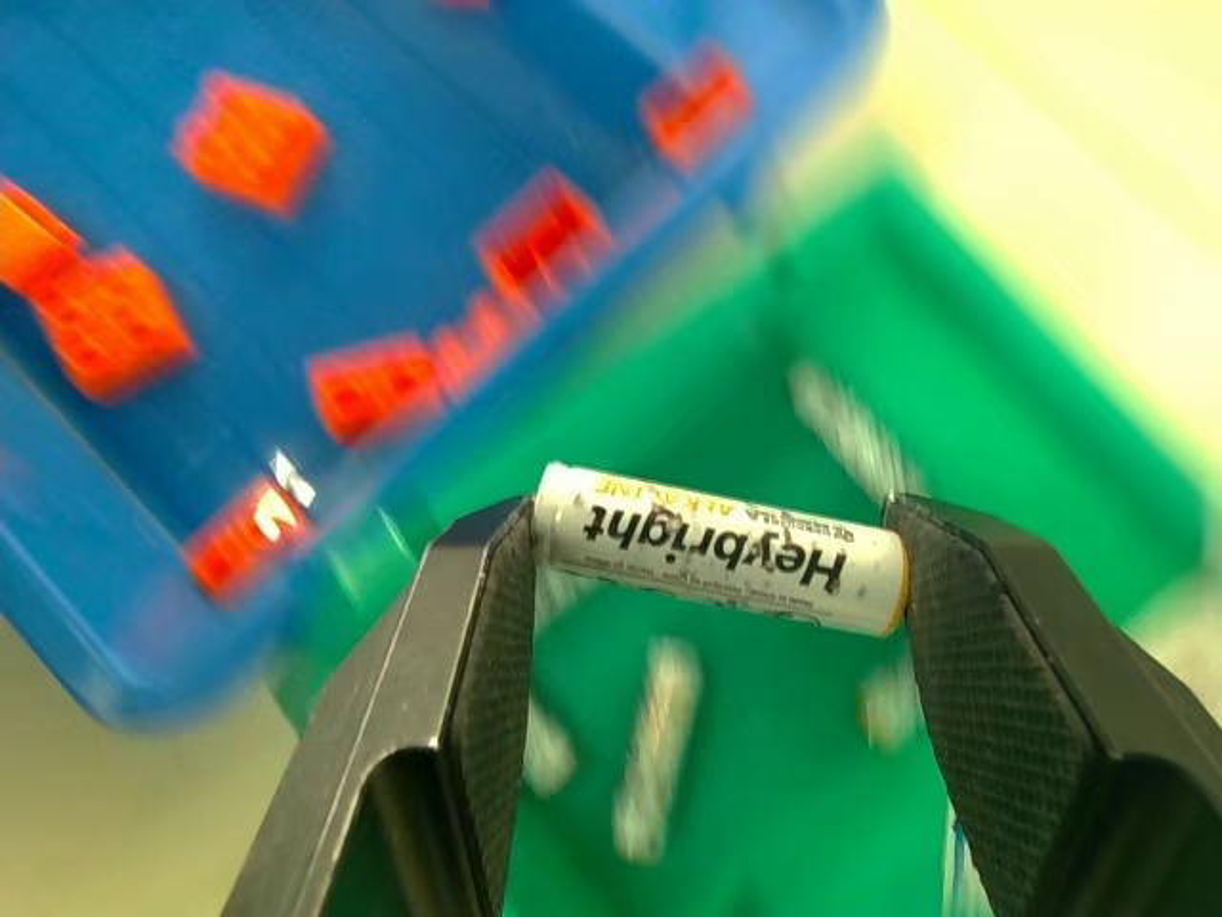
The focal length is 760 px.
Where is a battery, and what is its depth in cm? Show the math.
Pixel: (604, 526)
Edges: (536, 513), (906, 588)
Span in the image = sqrt((906 - 536)^2 + (588 - 513)^2) = 378 px
True span ≈ 4.8 cm
Depth = focal length * true span / span in the image = 760 * 4.8 / 378 = 9.7 cm
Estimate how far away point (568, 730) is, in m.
0.18
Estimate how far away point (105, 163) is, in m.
0.22
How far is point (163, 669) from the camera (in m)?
0.14
